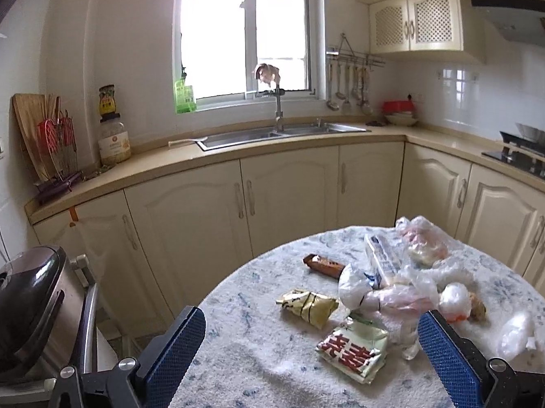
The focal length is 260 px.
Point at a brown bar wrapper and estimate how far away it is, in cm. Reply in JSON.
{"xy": [320, 264], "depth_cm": 43.9}
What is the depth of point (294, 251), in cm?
49.4
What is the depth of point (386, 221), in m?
1.712
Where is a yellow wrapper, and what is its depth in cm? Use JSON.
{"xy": [315, 313], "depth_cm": 33.8}
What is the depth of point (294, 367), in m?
0.287
